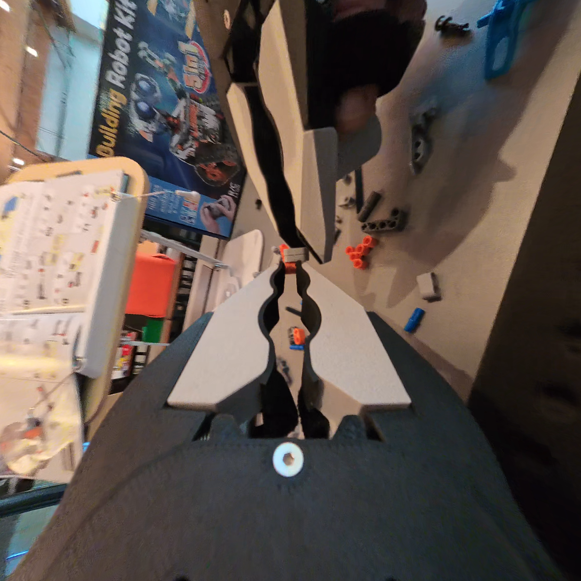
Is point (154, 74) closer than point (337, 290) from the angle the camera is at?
No

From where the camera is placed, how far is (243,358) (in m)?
0.076

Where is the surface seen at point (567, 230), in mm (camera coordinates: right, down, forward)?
(101, -22, 89)

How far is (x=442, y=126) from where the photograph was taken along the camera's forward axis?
155 millimetres

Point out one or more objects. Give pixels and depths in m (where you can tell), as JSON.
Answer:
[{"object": "kit box", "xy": [163, 110], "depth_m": 0.367}, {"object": "grey connector", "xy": [295, 254]}]

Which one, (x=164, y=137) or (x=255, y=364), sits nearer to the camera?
(x=255, y=364)

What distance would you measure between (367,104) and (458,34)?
122 millimetres

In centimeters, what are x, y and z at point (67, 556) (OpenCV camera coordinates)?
(-3.5, 4.1, 3.8)

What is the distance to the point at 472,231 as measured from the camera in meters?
0.132

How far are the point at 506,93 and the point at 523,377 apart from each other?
145 millimetres

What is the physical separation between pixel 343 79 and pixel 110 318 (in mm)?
304

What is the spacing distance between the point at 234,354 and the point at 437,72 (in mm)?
222

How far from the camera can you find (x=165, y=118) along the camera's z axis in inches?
14.60

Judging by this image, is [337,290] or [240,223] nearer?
[337,290]

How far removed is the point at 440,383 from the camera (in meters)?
0.068

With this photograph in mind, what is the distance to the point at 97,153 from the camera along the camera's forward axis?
350 mm

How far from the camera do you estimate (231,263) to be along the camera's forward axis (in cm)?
43.6

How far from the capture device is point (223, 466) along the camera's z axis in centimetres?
4.8
